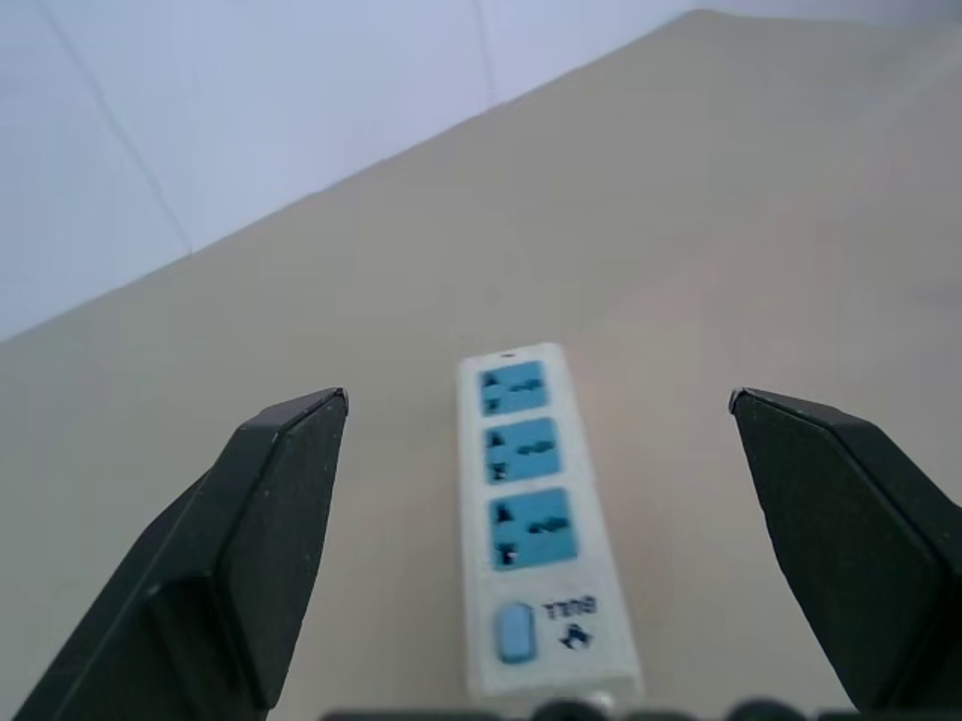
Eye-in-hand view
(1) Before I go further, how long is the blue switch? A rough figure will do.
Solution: Maybe 2 cm.
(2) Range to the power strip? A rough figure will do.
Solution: It's about 19 cm away.
